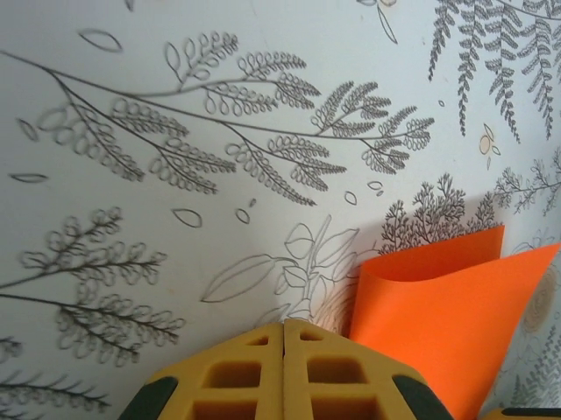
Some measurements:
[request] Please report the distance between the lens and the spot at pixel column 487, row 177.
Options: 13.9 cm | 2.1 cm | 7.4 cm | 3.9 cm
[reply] 13.9 cm
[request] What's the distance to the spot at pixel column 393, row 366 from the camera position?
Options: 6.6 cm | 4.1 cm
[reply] 6.6 cm
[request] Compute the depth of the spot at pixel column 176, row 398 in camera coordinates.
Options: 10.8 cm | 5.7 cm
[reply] 5.7 cm
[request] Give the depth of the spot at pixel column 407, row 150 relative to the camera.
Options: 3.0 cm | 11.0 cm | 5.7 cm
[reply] 11.0 cm
